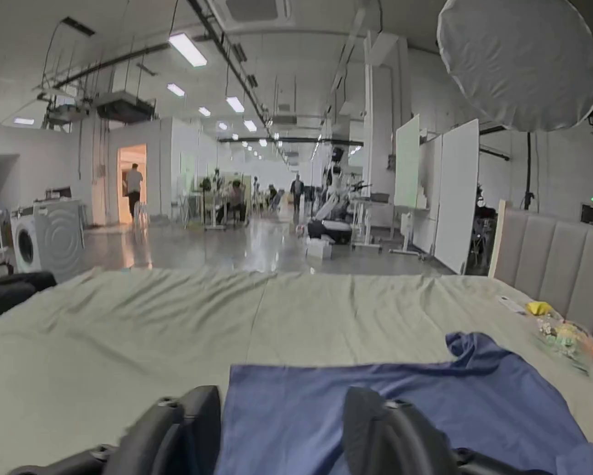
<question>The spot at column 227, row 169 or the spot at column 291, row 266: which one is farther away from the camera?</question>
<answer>spot at column 227, row 169</answer>
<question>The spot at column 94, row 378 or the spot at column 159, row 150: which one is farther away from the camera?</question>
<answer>spot at column 159, row 150</answer>
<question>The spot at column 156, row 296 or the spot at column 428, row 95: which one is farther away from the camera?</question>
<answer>spot at column 428, row 95</answer>
